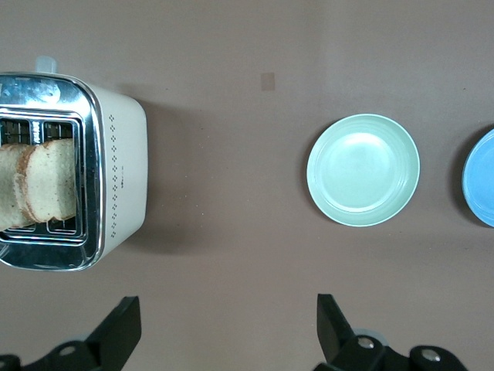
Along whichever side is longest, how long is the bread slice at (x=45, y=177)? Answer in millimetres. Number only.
95
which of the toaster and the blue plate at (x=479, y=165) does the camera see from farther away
blue plate
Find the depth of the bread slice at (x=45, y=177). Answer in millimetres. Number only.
356
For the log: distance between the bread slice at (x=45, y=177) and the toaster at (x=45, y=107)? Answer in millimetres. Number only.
82
